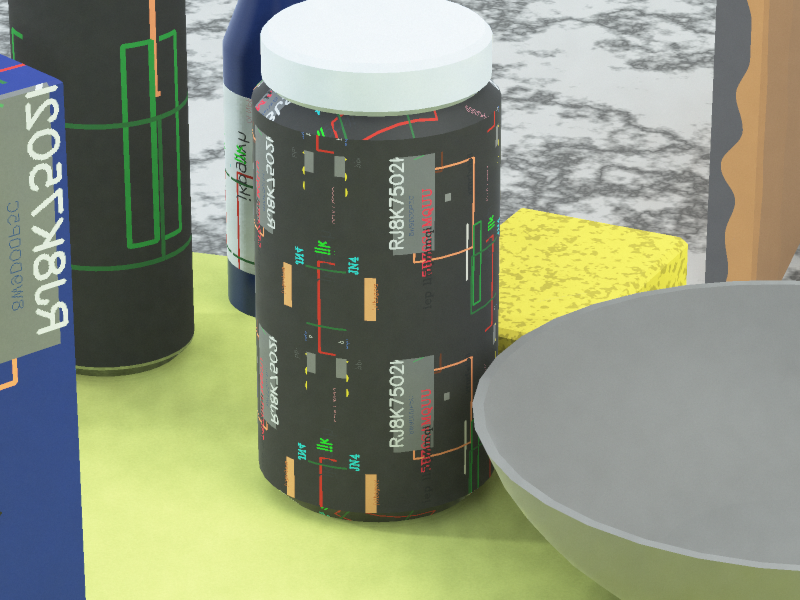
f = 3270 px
camera range to point x=623, y=425:
0.930 m
camera-nearest of point x=503, y=212 and the jar at pixel x=375, y=253:
the jar at pixel x=375, y=253
depth to point x=671, y=492:
0.925 m
estimated depth of point x=20, y=585:
0.753 m
deeper object, point x=397, y=24 vs point x=523, y=97:
point x=523, y=97
sensor-to-point x=84, y=353 distance:
1.003 m
